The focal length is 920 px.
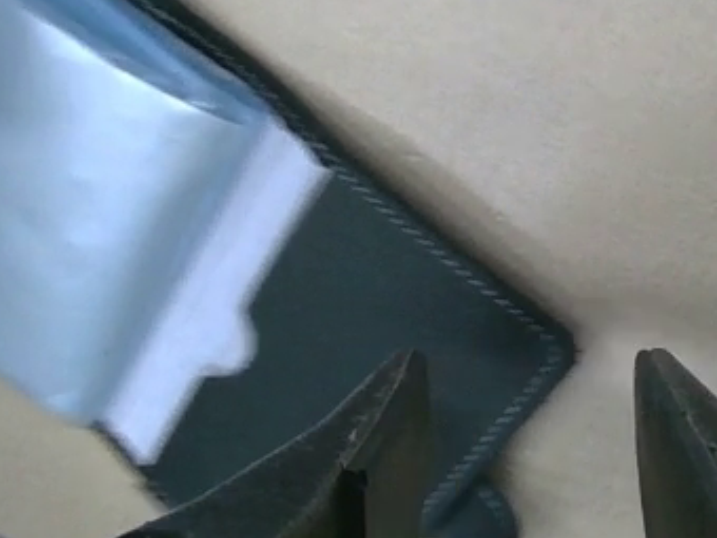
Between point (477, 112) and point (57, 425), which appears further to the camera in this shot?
point (57, 425)

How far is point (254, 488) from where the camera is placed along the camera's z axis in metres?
0.093

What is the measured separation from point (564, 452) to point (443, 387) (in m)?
0.030

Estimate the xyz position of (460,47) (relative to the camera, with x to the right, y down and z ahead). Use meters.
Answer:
(0.019, -0.040, 0.164)

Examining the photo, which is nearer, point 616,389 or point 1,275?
point 616,389

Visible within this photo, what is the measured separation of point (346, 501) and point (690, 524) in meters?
0.034

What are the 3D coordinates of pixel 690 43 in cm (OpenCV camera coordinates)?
(5.5, -3.8, 14.6)

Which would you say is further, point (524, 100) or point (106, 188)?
point (106, 188)

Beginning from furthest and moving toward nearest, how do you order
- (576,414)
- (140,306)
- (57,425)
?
1. (57,425)
2. (140,306)
3. (576,414)

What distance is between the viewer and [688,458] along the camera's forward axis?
0.092 m

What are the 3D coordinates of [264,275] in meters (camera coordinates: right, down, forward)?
(-0.018, 0.001, 0.191)

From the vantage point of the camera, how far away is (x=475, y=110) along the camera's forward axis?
0.167 m

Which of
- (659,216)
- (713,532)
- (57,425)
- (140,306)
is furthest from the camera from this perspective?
(57,425)

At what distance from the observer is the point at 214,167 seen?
18.7cm

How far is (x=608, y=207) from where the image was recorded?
6.38 inches

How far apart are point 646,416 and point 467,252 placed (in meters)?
0.058

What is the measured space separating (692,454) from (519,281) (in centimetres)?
8.5

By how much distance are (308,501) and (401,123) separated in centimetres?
10.0

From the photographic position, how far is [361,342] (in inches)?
7.30

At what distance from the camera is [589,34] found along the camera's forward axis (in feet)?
0.501

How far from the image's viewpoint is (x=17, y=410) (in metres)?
0.250

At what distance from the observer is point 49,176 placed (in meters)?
0.199

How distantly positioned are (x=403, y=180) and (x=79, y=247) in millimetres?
70
